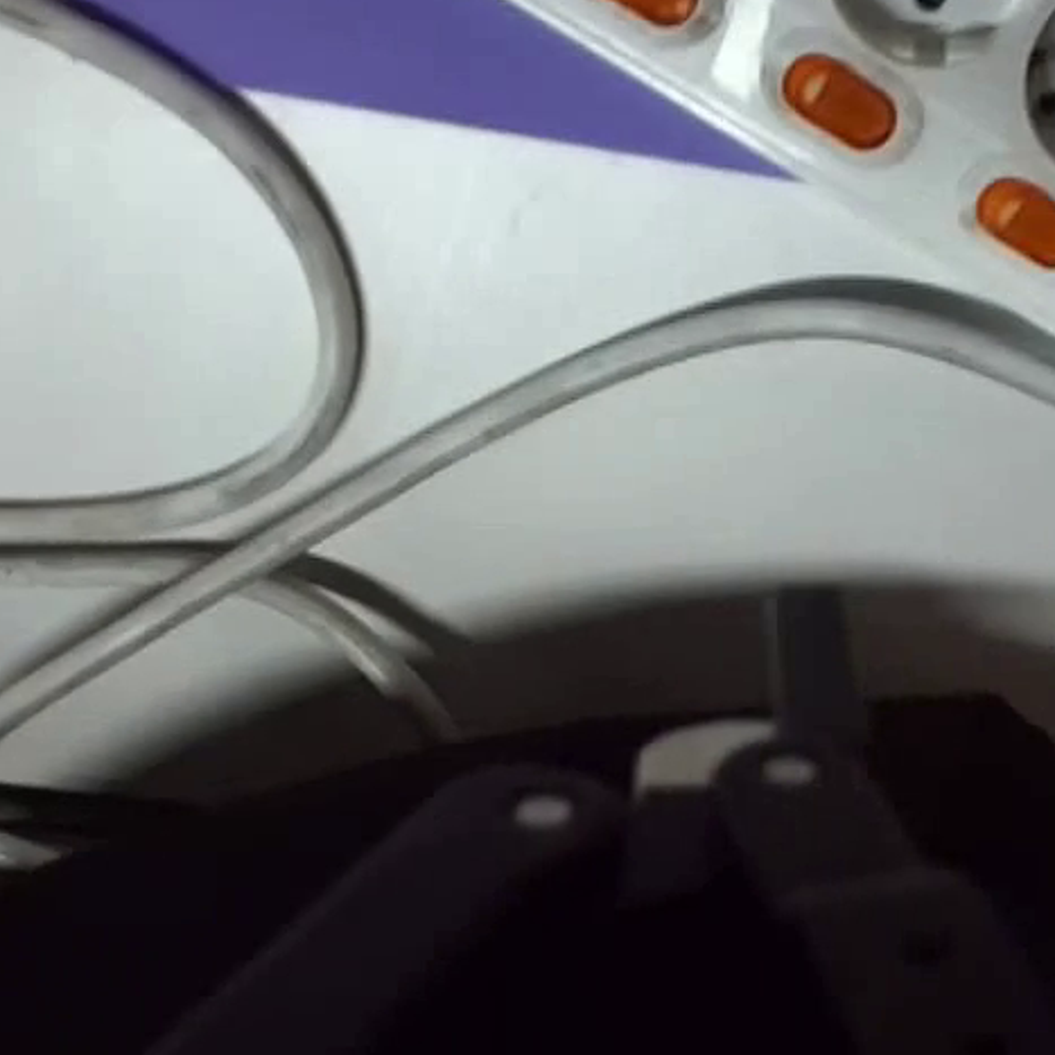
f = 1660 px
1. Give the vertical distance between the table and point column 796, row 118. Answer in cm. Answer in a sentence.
Measured up from the table, point column 796, row 118 is at 3.8 cm.
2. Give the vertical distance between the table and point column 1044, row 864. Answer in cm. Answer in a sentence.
Point column 1044, row 864 is 4.4 cm above the table.
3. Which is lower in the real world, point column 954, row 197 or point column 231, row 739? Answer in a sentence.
Of point column 954, row 197 and point column 231, row 739, point column 231, row 739 is lower.
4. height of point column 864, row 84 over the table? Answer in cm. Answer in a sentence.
Point column 864, row 84 is 3.9 cm above the table.
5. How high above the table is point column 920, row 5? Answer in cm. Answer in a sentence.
Measured up from the table, point column 920, row 5 is at 2.4 cm.
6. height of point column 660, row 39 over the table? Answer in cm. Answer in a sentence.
Measured up from the table, point column 660, row 39 is at 3.8 cm.
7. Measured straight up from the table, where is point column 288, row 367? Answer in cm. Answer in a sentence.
Relative to the table, the height of point column 288, row 367 is 0.0 cm.
